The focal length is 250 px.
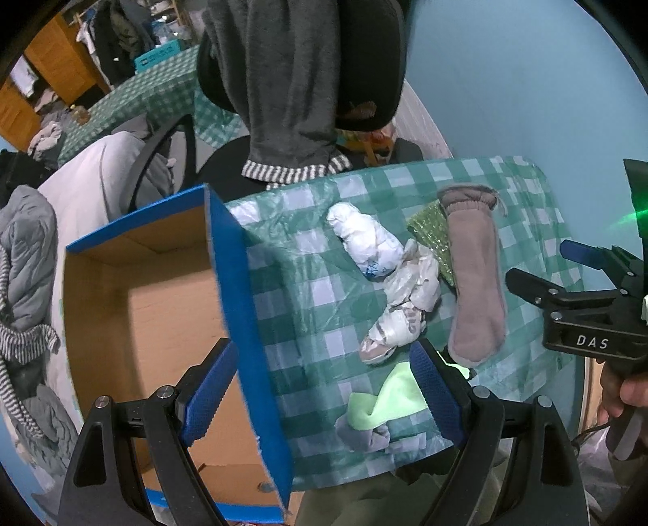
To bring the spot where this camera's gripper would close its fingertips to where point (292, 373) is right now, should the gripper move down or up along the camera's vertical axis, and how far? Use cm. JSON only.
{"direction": "down", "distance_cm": 7.9}

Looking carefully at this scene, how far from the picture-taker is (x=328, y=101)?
0.43 meters

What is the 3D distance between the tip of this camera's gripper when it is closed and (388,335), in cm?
12.2

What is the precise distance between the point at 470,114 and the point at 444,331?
24.23 inches

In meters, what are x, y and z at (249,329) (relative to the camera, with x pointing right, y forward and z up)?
(-0.070, 0.227, -0.054)

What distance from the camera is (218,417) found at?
247 millimetres

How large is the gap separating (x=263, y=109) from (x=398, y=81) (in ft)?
1.00

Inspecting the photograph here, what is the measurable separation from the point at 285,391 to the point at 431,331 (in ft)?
0.60

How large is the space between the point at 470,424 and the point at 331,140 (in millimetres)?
578

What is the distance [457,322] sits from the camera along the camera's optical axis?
8.92 inches

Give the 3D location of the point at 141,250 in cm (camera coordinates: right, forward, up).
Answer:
(-23.0, 25.3, 2.9)

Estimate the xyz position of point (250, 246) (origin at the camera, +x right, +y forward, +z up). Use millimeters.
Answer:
(-87, 288, 32)

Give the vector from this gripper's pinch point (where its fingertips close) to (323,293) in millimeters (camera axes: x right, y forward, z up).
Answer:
(1, 149, 12)

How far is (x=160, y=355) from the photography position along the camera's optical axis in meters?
0.26

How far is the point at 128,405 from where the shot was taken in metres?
0.06

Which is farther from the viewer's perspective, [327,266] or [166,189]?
[166,189]

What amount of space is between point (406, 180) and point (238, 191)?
0.40m

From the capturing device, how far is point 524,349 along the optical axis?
0.26 metres

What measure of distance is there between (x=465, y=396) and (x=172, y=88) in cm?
151.6

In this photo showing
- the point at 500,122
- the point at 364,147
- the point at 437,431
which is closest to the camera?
the point at 437,431

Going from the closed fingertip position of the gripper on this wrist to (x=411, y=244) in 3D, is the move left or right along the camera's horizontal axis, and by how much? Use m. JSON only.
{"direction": "right", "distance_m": 0.089}

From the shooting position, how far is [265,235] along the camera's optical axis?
0.29 metres

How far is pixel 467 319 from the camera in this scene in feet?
0.73

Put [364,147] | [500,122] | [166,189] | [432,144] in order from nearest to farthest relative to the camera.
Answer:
[500,122] → [432,144] → [364,147] → [166,189]

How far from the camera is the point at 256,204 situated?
0.978 feet

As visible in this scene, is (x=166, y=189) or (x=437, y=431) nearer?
(x=437, y=431)
